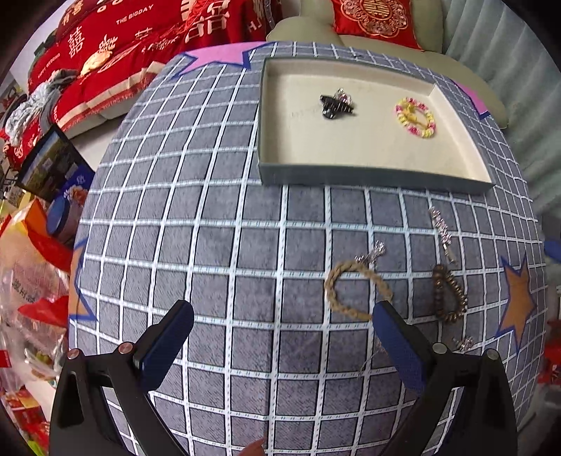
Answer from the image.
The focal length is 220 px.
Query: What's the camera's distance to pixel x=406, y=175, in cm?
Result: 17.3 cm.
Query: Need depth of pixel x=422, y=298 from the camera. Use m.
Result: 0.164 m.
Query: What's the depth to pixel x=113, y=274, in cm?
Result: 17.4 cm.
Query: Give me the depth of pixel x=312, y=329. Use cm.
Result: 16.1 cm.
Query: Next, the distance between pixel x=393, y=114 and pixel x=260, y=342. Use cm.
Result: 31.0 cm.
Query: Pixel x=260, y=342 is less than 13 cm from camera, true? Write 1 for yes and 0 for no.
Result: 0
